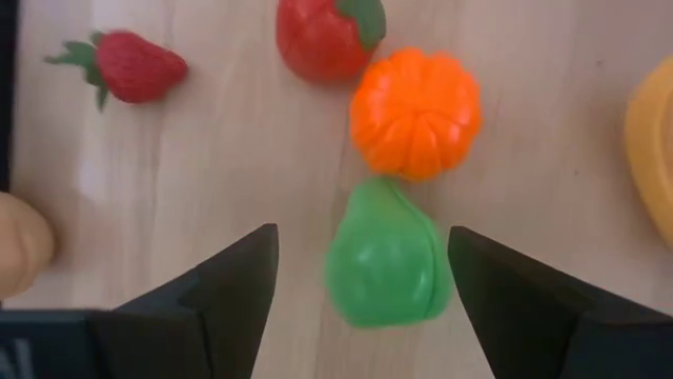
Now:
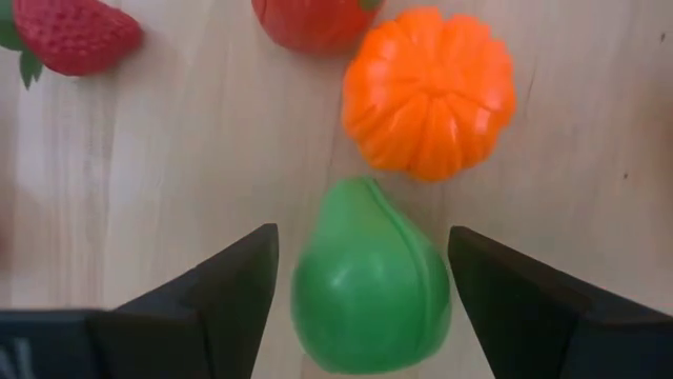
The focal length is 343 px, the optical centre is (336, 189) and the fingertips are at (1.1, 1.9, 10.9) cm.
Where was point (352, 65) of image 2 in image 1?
[356, 94]
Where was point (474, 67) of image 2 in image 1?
[447, 93]
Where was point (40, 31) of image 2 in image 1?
[114, 70]
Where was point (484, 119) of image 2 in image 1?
[456, 132]
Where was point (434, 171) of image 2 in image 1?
[420, 172]
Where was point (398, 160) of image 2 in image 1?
[392, 164]
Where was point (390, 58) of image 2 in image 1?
[385, 88]
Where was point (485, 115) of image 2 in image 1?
[456, 129]
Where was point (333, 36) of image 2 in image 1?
[341, 70]
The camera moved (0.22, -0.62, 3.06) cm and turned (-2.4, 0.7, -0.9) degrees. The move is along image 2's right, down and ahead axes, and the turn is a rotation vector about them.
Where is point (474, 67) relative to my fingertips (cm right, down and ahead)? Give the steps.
Match in image 1: (447, 93)
Lens distortion: small
With the camera's turn undone = (447, 93) rotated by (2.4, -0.7, 0.9) degrees = (445, 79)
Parallax in x = 445 − 474 = -29 px
Pixels from centre = 445 − 336 = 109 px
Depth = (focal length × move right − pixels from centre × move ahead) / parallax = (343 × 0.22 − 109 × 3.06) / (-29) = (75.46 − 333.54) / (-29) = -258.08 / (-29) = 8.9 cm
Right of the camera = (x − centre x) × depth / focal length = (474 − 336) × 8.9 / 343 = 3.6 cm
Down from the camera = (y − centre y) × depth / focal length = (67 − 189) × 8.9 / 343 = -3.2 cm
Offset = (right, down, depth) − fingertips = (3.6, -3.2, 8.9) − (1.1, 1.9, 10.9) = (2.5, -5.1, -2.0) cm
Between the fingers? no
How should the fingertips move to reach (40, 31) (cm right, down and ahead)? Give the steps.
Match in image 1: (114, 70)
Lens distortion: small
With the camera's turn undone = (114, 70) rotated by (2.4, -0.7, 0.9) degrees = (106, 49)
Parallax in x = 106 − 40 = 66 px
Pixels from centre = 106 − 336 = -230 px
Depth = (focal length × move right − pixels from centre × move ahead) / parallax = (343 × 0.22 − (-230) × 3.06) / 66 = (75.46 − (-703.8)) / 66 = 779.26 / 66 = 11.8 cm
Right of the camera = (x − centre x) × depth / focal length = (40 − 336) × 11.8 / 343 = -10.2 cm
Down from the camera = (y − centre y) × depth / focal length = (31 − 189) × 11.8 / 343 = -5.4 cm
Offset = (right, down, depth) − fingertips = (-10.2, -5.4, 11.8) − (1.1, 1.9, 10.9) = (-11.3, -7.3, 0.9) cm
Between the fingers? no
